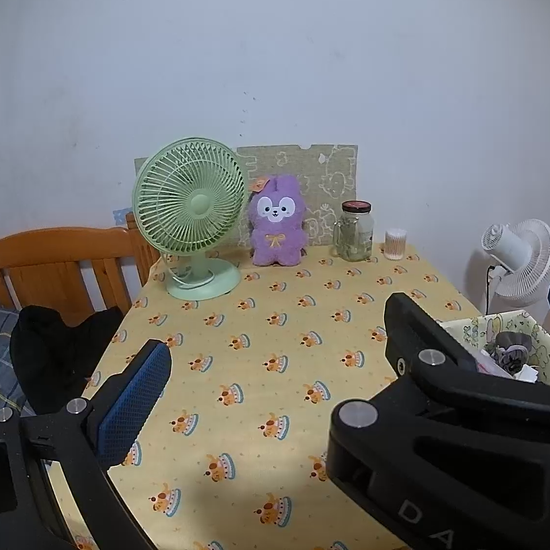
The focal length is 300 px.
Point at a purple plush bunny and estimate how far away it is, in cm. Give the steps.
Pixel: (278, 209)
Edge pixels: (274, 177), (280, 263)
Size in the image = sqrt((280 - 274)**2 + (263 - 177)**2) = 86 px
Actual size ~ 21.6 cm
Distance = focal length * actual size / size in the image = 300 * 21.6 / 86 = 75.3 cm
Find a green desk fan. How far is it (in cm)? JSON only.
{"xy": [191, 187], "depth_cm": 47.4}
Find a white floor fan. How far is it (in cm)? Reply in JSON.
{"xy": [524, 249], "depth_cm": 69.7}
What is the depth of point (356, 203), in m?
0.719
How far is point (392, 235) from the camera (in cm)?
72.5
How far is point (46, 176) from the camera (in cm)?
65.3
